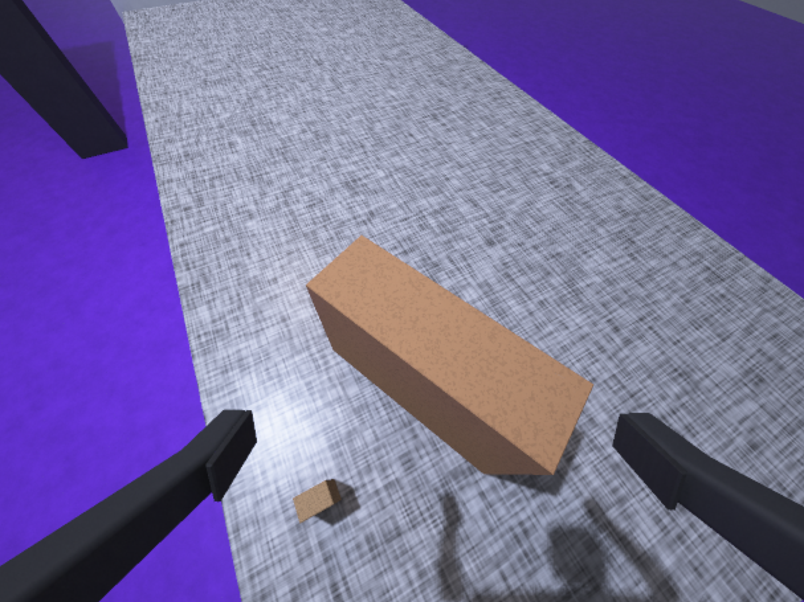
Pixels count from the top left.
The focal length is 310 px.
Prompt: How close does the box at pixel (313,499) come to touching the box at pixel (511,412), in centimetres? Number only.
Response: 9.5

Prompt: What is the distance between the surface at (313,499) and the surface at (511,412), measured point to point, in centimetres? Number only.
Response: 17.6

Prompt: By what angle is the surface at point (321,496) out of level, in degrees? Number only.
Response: 1

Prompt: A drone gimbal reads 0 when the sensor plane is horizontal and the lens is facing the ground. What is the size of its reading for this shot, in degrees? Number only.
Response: 29

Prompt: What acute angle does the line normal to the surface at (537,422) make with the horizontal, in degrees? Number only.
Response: 90

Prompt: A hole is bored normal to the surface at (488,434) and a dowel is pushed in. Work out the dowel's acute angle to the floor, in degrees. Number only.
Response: 0

